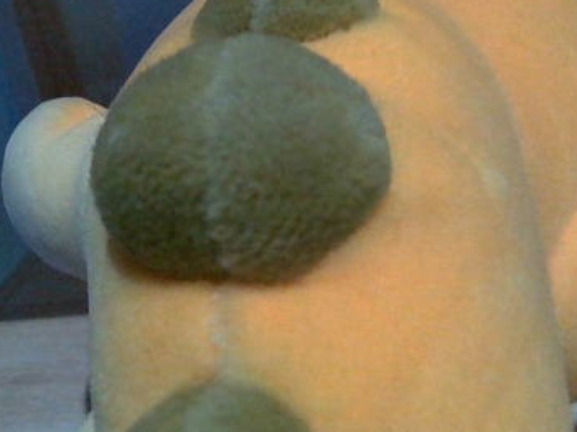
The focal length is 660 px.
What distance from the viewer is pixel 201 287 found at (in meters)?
0.061

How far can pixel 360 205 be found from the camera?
0.202 feet

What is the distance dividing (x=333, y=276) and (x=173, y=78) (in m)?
0.023

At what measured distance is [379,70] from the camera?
7.3 cm

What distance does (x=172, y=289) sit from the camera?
0.061 metres

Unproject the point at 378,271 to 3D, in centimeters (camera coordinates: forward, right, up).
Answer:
(6.3, 0.8, -0.5)

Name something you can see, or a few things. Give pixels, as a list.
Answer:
- plush animal (366, 302)

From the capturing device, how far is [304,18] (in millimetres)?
73

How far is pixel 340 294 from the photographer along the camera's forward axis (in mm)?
61

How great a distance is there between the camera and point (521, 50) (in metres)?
0.111

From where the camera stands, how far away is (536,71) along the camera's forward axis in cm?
11.0

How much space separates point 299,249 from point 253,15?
2.9 cm

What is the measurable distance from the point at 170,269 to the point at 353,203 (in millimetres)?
18

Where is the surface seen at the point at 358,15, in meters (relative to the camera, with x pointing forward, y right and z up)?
(0.076, 0.008, 0.023)
